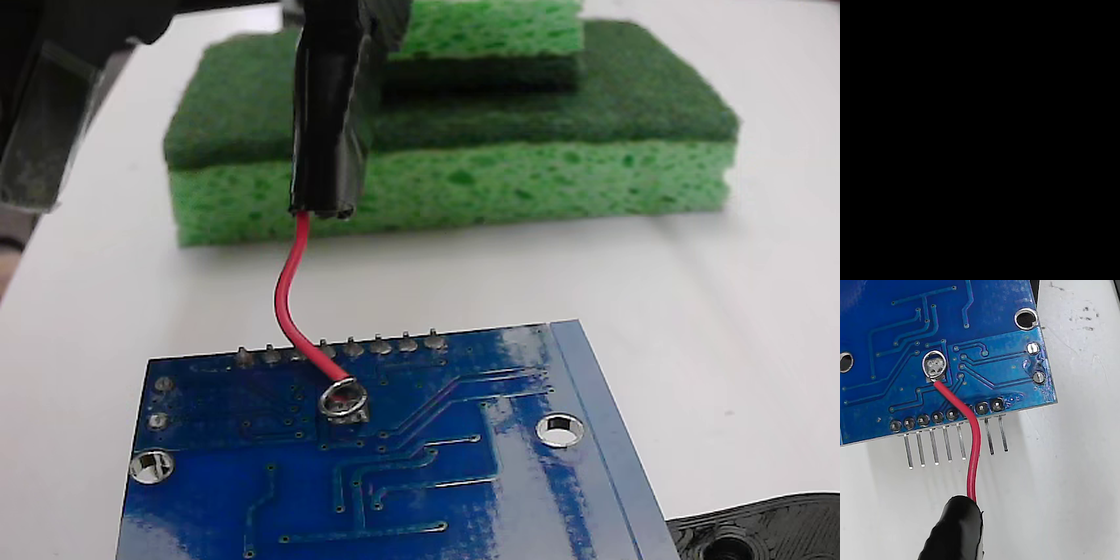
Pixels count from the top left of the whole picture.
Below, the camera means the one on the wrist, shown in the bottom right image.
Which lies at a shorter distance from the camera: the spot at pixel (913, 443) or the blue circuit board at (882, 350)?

The blue circuit board at (882, 350)

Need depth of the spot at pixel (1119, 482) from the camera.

20.7 centimeters

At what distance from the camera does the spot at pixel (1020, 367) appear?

13.6 centimeters

